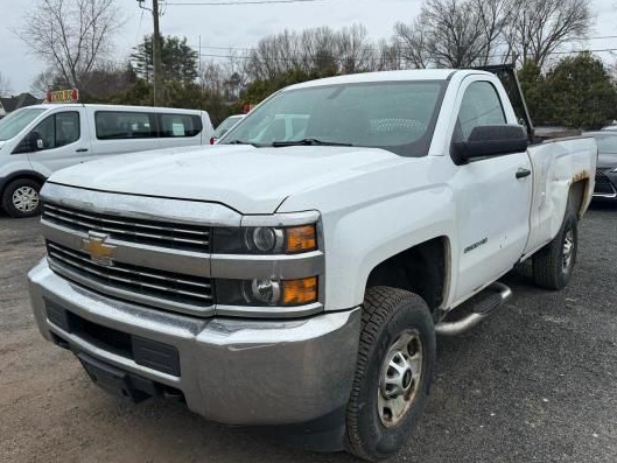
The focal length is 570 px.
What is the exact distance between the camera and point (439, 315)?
3253mm

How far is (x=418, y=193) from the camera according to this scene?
2784 mm

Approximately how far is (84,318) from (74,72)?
27.5m

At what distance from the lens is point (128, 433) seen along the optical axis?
3004mm

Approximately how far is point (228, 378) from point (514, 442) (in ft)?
5.55

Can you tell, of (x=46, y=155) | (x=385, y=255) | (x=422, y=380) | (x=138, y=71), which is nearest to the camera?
(x=385, y=255)

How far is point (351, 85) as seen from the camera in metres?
3.90

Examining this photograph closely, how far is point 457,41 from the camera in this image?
50902 millimetres

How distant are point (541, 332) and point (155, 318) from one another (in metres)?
3.29

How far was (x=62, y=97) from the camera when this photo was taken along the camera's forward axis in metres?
16.7

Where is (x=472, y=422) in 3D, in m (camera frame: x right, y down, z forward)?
(0.90, 1.05, 3.15)

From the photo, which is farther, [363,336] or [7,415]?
[7,415]

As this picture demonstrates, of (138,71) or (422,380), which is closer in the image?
(422,380)

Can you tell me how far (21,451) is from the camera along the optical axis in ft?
9.22

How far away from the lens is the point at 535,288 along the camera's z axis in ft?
18.3

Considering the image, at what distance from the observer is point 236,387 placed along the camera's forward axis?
2131 millimetres

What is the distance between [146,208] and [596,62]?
3170 cm

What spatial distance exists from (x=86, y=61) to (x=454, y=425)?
2855cm

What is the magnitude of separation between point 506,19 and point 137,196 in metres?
56.7

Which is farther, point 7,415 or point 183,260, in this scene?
point 7,415

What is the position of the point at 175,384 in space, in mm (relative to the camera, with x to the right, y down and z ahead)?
(-529, 607, 2231)

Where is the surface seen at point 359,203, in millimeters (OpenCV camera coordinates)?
(215, -118, 2388)

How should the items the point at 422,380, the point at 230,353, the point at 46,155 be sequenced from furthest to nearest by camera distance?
the point at 46,155 → the point at 422,380 → the point at 230,353
